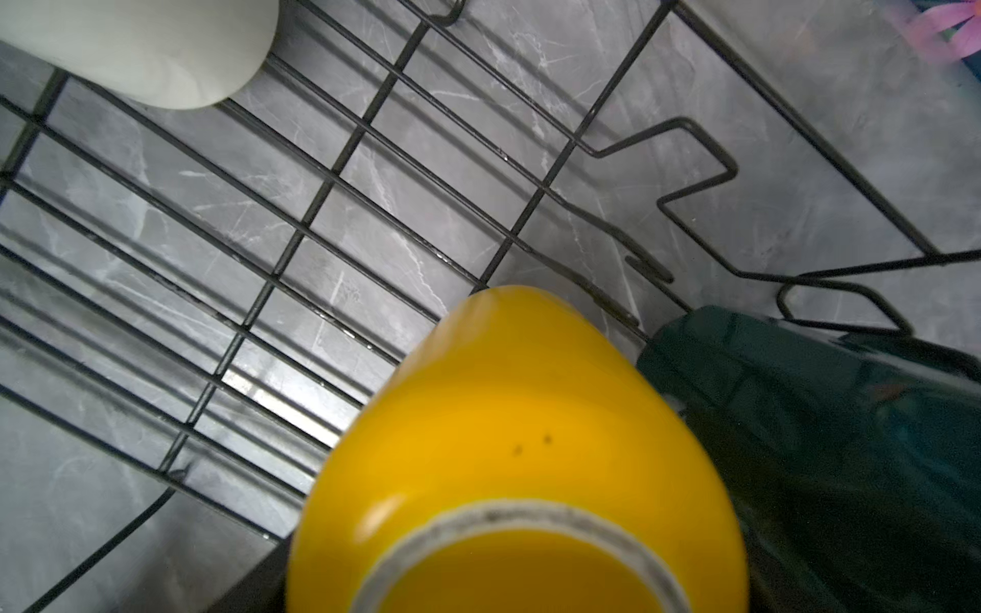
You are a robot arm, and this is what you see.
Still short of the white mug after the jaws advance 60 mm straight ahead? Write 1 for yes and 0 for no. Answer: 1
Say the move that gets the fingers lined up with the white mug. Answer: Approximately 115 mm left and 105 mm up.
